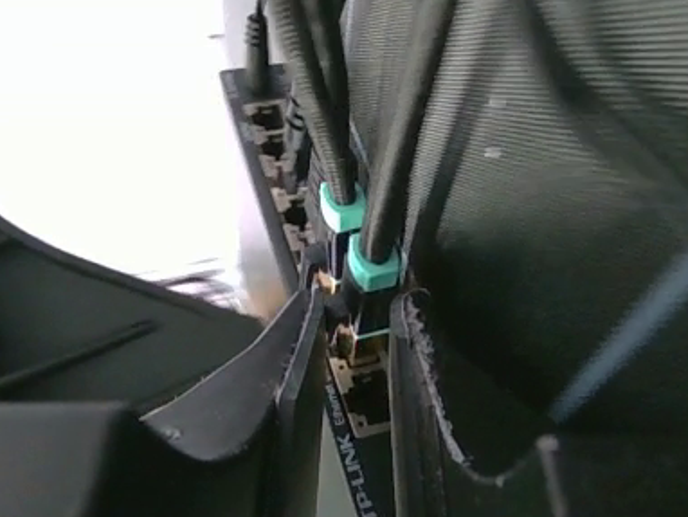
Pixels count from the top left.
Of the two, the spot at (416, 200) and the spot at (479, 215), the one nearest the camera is the spot at (479, 215).
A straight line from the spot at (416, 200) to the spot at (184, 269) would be sixty centimetres long.
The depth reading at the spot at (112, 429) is three centimetres.
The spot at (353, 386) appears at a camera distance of fifteen centimetres.
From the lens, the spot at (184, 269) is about seventy-two centimetres away.
